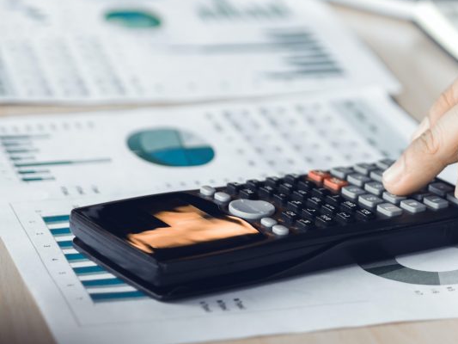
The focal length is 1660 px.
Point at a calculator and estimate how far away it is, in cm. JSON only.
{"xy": [271, 230], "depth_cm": 55.1}
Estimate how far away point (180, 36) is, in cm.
80.4
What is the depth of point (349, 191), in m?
0.587
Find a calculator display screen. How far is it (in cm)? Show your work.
Location: (175, 226)
Opposite edges: (100, 219), (263, 235)
Apparent span = √((263 − 100)² + (235 − 219)²) = 164 px
Actual span ≈ 5.4 cm
Depth = focal length × actual span / apparent span = 1660 × 5.4 / 164 = 54.7 cm
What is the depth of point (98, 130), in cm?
67.1
